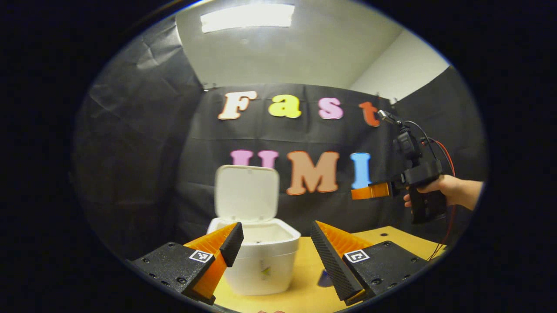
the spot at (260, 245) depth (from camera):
9.2 in
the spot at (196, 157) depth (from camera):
32.8 in
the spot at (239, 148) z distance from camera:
33.3 in
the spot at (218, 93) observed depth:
40.4 in
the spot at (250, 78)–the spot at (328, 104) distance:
65.5 in
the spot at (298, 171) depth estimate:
31.5 in
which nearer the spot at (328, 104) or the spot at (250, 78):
The spot at (328, 104)
